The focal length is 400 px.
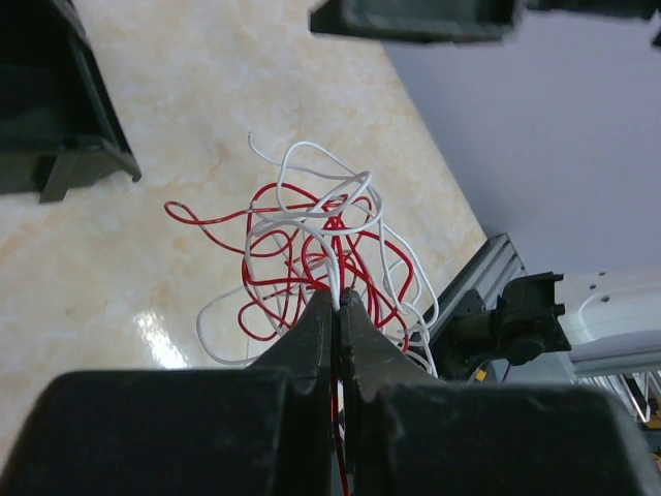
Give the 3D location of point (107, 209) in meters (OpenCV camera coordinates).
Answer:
(-0.174, -0.030, 0.306)

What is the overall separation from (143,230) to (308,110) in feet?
0.900

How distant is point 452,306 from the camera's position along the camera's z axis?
56.5 centimetres

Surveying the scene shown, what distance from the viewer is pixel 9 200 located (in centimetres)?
26.6

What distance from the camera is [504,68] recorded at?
2.177 feet

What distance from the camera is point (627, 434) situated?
0.031 m

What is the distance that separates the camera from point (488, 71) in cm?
67.9

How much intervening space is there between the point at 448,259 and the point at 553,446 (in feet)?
1.974

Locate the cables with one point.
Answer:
(320,243)

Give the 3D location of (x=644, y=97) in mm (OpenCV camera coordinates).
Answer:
(446, -218, 575)

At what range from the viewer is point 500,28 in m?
0.186

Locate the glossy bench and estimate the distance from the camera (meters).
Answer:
(155,134), 0.354 meters

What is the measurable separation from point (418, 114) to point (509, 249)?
1.002ft

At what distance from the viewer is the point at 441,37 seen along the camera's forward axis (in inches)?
7.46

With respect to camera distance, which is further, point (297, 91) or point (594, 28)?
point (594, 28)

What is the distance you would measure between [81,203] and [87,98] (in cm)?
7.4

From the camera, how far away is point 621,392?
79.8 cm

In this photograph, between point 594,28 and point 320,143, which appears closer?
point 320,143

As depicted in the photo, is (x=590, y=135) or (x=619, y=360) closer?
(x=590, y=135)
